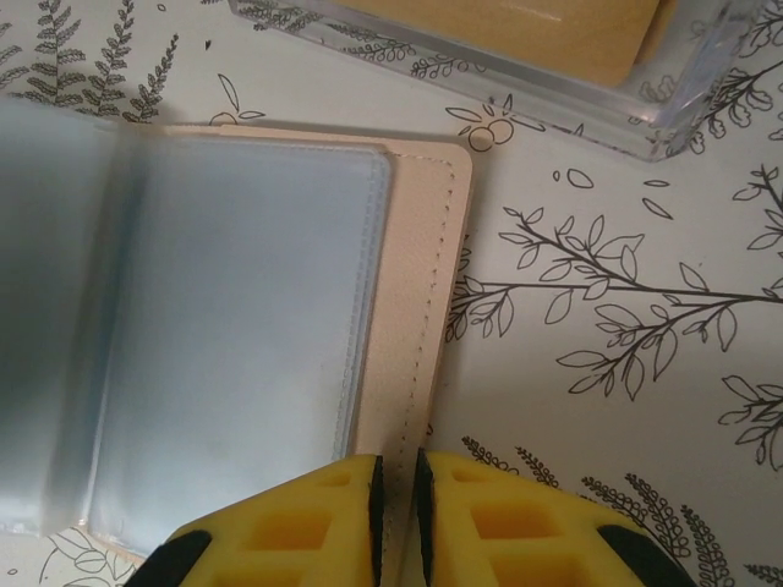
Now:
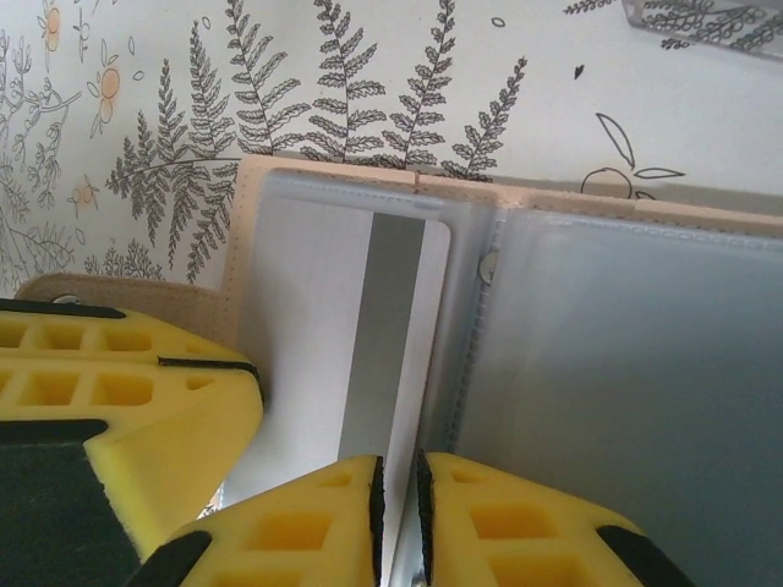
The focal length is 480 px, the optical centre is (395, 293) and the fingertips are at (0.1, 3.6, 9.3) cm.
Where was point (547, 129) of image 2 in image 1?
[189, 85]
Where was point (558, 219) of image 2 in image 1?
[188, 143]
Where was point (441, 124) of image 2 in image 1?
[123, 83]
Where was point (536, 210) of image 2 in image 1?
[174, 138]
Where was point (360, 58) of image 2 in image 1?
[68, 30]
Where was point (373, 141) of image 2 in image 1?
[76, 98]
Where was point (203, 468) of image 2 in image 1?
out of view
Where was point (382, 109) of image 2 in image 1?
[82, 72]
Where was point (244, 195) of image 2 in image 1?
out of view
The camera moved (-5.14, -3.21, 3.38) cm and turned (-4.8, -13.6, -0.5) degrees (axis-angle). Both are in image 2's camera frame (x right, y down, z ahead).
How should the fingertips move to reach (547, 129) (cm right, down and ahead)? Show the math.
Match in image 1: (189, 85)
Lens distortion: small
Corrected for the turn = (189, 85) rotated by (4.8, 13.6, 0.5) degrees = (310, 51)
Parallax in x = 310 − 547 = -237 px
Pixels from centre = 310 − 395 = -85 px
Depth = (focal length × move right − pixels from centre × move ahead) / parallax = (480 × (-5.14) − (-85) × 3.38) / (-237) = (-2467.2 − (-287.3)) / (-237) = -2179.9 / (-237) = 9.2 cm
Right of the camera = (x − centre x) × depth / focal length = (547 − 395) × 9.2 / 480 = 2.9 cm
Down from the camera = (y − centre y) × depth / focal length = (129 − 293) × 9.2 / 480 = -3.1 cm
Offset = (right, down, depth) − fingertips = (2.9, -3.1, 9.2) − (0.1, 3.6, 9.3) = (2.8, -6.7, -0.1) cm
Would the fingertips close on that exact spot? no
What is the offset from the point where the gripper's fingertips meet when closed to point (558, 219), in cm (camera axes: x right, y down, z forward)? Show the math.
Match in image 1: (188, 143)
Lens distortion: small
Corrected for the turn = (188, 143) rotated by (4.8, 13.6, 0.5) degrees = (310, 108)
Parallax in x = 310 − 558 = -248 px
Pixels from centre = 310 − 395 = -85 px
Depth = (focal length × move right − pixels from centre × move ahead) / parallax = (480 × (-5.14) − (-85) × 3.38) / (-248) = (-2467.2 − (-287.3)) / (-248) = -2179.9 / (-248) = 8.8 cm
Right of the camera = (x − centre x) × depth / focal length = (558 − 395) × 8.8 / 480 = 3.0 cm
Down from the camera = (y − centre y) × depth / focal length = (219 − 293) × 8.8 / 480 = -1.4 cm
Offset = (right, down, depth) − fingertips = (3.0, -1.4, 8.8) − (0.1, 3.6, 9.3) = (2.9, -5.0, -0.5) cm
Would the fingertips close on that exact spot? no
